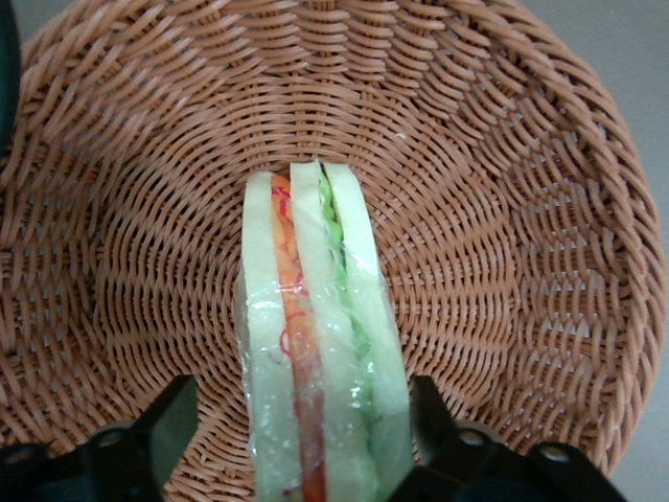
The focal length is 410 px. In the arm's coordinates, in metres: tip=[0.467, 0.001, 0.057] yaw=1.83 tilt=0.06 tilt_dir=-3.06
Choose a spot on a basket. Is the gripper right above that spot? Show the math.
Basket: pixel (503, 261)
Where the gripper would land: (307, 386)
Error right in the picture ≈ 0.096 m
Error up in the picture ≈ 0.045 m
Picture right, in the arm's axes = (cos(yaw), sin(yaw)) = (cos(1.83), sin(1.83)) = (-0.256, 0.967)
Picture up, in the arm's axes = (-sin(yaw), cos(yaw)) = (-0.967, -0.256)
Move = error right · picture right + error up · picture up = 0.096 · (-0.256, 0.967) + 0.045 · (-0.967, -0.256) = (-0.068, 0.081) m
Goal = tip + move = (0.467, 0.001) + (-0.068, 0.081) = (0.399, 0.082) m
Distance to move = √((-0.068)² + 0.081²) = 0.106 m
Lined up (within 0.02 m)? 0.106 ≥ 0.02, so no
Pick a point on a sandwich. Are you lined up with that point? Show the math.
Sandwich: pixel (314, 355)
Where the gripper would land: (307, 386)
Error right in the picture ≈ 0.005 m
Error up in the picture ≈ 0.024 m
Picture right, in the arm's axes = (cos(yaw), sin(yaw)) = (cos(1.83), sin(1.83)) = (-0.256, 0.967)
Picture up, in the arm's axes = (-sin(yaw), cos(yaw)) = (-0.967, -0.256)
Move = error right · picture right + error up · picture up = 0.005 · (-0.256, 0.967) + 0.024 · (-0.967, -0.256) = (-0.024, -0.001) m
Goal = tip + move = (0.467, 0.001) + (-0.024, -0.001) = (0.443, 0.000) m
Distance to move = √((-0.024)² + (-0.001)²) = 0.024 m
Lined up (within 0.02 m)? 0.024 ≥ 0.02, so no
